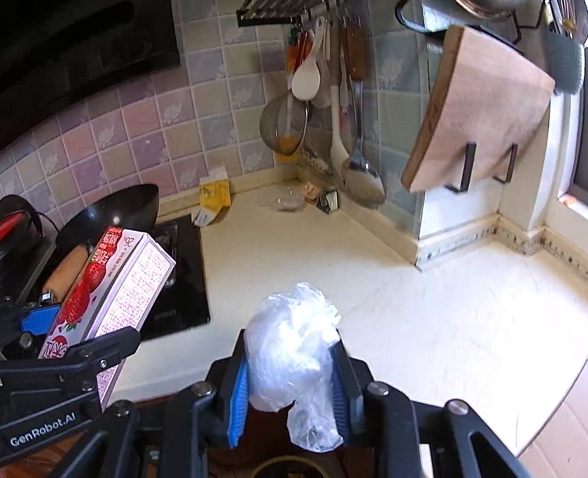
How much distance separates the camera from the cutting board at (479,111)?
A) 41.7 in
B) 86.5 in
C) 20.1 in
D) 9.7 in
D
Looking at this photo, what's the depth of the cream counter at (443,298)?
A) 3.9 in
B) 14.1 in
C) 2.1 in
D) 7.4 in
B
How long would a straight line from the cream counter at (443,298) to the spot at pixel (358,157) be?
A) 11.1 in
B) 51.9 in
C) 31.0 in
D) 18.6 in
A
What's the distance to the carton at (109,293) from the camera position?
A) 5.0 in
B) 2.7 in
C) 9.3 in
A
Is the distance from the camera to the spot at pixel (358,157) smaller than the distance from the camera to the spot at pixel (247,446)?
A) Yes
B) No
A
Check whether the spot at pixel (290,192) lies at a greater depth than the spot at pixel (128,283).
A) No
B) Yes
B
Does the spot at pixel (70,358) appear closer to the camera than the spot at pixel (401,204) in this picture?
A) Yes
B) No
A
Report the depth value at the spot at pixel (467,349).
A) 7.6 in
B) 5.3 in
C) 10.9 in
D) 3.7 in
C
